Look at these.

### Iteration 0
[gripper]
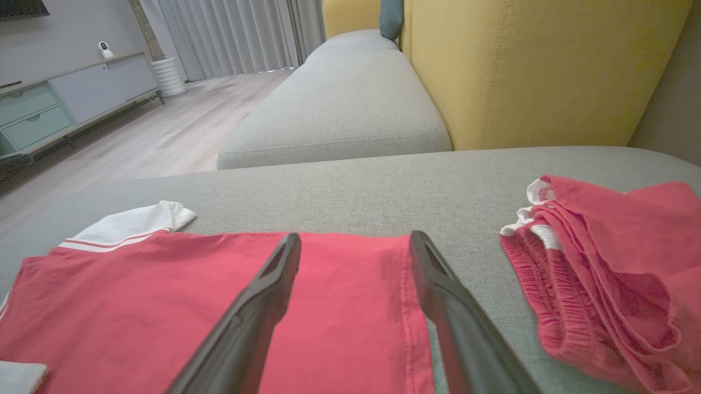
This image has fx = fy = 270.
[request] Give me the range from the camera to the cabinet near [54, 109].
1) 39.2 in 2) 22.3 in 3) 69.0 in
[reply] 3
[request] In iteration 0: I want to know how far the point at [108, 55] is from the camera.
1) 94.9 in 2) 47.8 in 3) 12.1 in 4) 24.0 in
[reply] 1

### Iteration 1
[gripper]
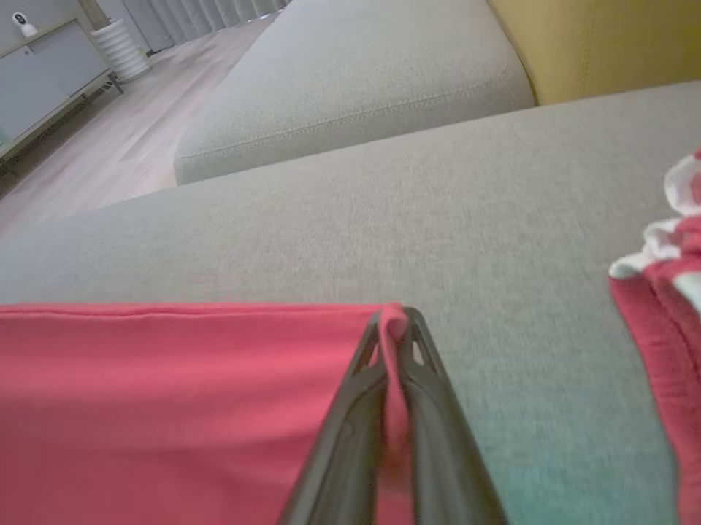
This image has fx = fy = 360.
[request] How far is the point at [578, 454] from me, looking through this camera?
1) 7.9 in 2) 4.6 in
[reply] 2
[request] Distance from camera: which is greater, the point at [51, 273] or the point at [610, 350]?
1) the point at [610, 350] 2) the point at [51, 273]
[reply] 2
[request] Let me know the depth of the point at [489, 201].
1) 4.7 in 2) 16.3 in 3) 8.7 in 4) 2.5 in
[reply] 3
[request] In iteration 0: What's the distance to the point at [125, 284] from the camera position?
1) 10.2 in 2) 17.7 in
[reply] 1
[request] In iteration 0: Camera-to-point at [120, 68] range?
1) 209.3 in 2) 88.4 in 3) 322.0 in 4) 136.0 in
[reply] 2

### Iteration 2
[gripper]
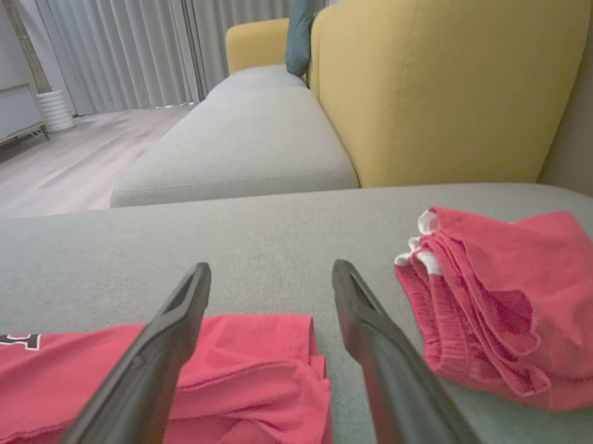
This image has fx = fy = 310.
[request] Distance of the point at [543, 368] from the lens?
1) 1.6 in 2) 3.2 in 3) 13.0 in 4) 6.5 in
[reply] 4
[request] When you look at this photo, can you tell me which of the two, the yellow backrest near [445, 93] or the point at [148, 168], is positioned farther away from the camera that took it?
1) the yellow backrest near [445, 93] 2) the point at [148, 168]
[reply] 2
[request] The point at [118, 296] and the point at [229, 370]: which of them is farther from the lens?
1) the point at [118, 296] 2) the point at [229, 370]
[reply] 1
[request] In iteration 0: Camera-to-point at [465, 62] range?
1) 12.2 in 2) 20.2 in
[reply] 2
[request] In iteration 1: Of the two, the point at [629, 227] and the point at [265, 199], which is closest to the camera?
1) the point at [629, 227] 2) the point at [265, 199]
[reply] 1

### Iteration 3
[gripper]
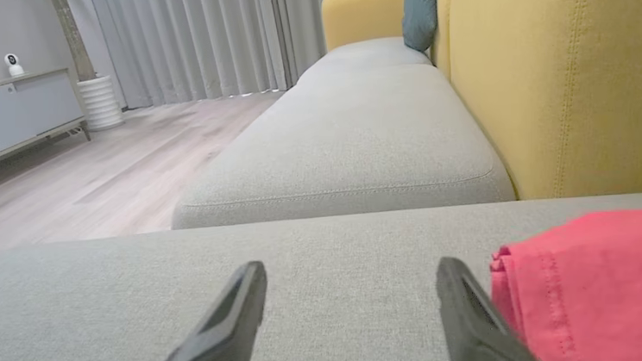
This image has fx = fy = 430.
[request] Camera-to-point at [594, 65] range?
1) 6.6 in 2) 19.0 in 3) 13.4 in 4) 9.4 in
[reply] 2
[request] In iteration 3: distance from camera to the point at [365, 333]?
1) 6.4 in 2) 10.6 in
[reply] 2
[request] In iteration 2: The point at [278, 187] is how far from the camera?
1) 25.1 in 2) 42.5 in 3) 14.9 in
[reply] 1
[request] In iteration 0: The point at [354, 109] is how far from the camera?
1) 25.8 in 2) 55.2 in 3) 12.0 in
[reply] 1
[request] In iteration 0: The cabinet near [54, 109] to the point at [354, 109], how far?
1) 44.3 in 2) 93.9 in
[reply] 2
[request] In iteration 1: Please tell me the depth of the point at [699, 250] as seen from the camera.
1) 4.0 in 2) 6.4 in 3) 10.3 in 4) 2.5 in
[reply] 1
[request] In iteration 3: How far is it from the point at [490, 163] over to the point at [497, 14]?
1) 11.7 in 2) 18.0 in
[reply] 1
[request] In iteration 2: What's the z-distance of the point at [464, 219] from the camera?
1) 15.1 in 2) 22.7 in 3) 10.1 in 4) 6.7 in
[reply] 3
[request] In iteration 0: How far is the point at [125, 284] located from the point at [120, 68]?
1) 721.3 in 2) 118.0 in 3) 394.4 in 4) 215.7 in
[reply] 2
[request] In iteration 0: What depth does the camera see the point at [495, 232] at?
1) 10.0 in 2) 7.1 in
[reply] 1
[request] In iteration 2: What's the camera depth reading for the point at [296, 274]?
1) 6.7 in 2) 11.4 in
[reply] 2
